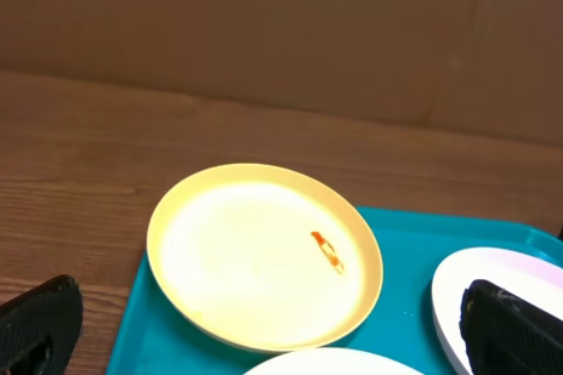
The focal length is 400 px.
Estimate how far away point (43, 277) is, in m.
0.28
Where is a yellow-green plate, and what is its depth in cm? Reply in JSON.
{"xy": [263, 250], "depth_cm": 32.9}
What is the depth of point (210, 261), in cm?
31.0
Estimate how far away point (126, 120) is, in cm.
50.0
